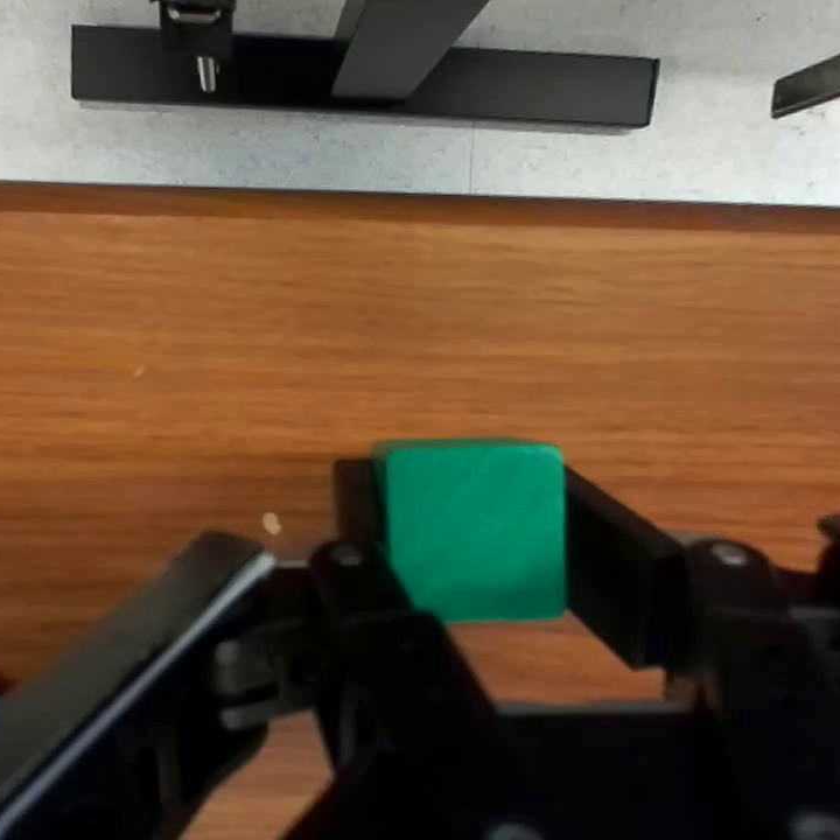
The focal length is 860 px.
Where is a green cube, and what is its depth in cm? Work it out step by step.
Pixel: (474, 491)
Edges: (468, 440), (472, 620)
Size in pixels = sqrt((472 - 468)^2 + (620 - 440)^2) = 180 px
Real size: about 3.0 cm
Distance = focal length * real size / size in pixels = 860 * 3.0 / 180 = 14.3 cm
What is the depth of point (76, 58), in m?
0.886
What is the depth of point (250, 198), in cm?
20.2
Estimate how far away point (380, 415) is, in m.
0.207
